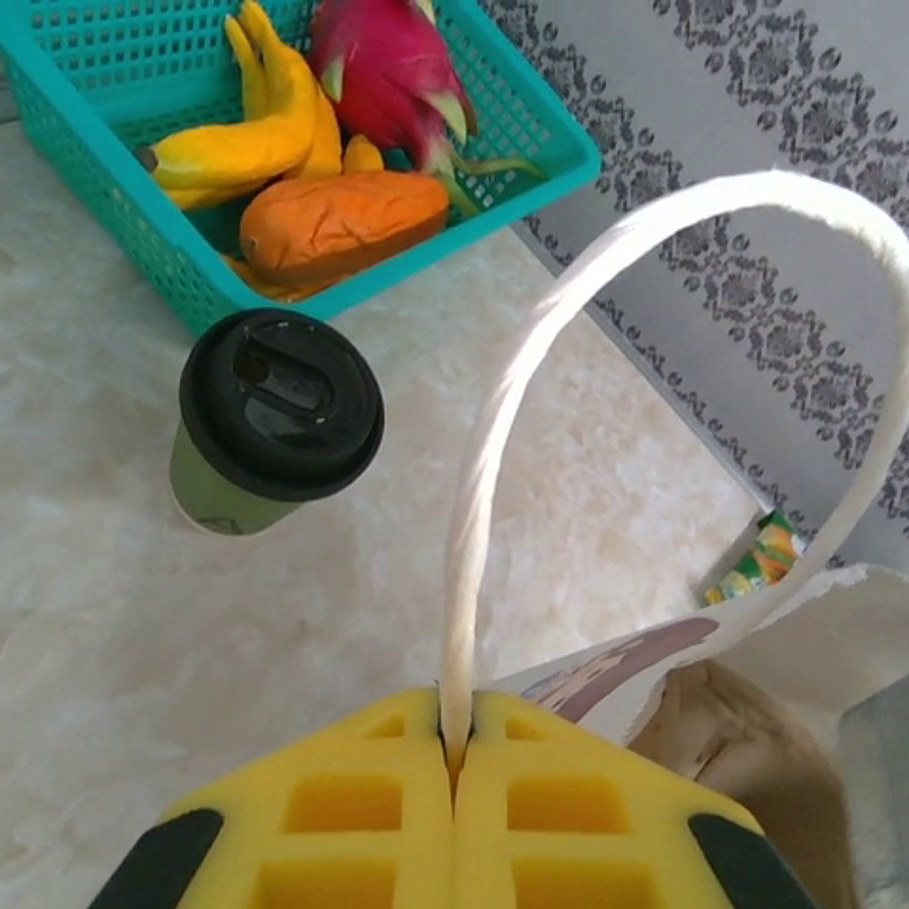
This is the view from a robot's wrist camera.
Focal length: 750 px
From this camera angle, which side of the white twisted-paper handle should you avoid searching to find the black lid: left or right? Right.
In image pixel coordinates, with x growing rightward, does the black lid have a larger x value than the white twisted-paper handle? No.
If this photo were converted to a disparity image with closer points shown lighter, which would be darker, the white twisted-paper handle or the black lid? The black lid.
